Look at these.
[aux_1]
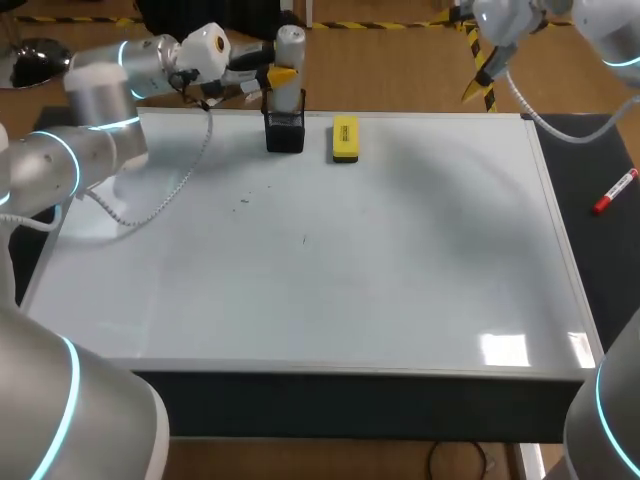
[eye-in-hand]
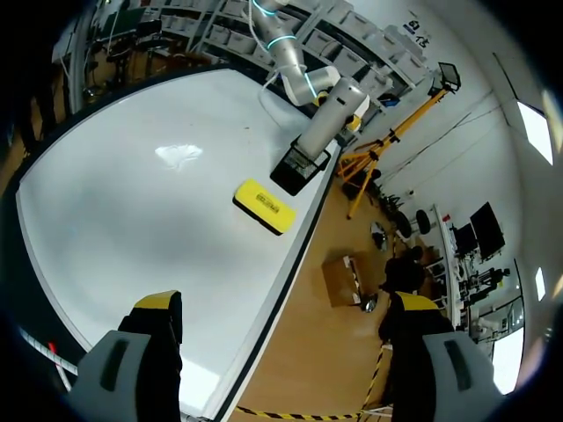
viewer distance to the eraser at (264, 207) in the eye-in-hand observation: 31.4cm
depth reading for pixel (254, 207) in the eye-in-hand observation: 30.5cm
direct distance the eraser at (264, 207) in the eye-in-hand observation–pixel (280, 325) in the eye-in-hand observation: 96.3cm
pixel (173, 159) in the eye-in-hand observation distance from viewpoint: 28.7cm
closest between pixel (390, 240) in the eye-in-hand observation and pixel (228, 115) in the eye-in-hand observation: pixel (228, 115) in the eye-in-hand observation
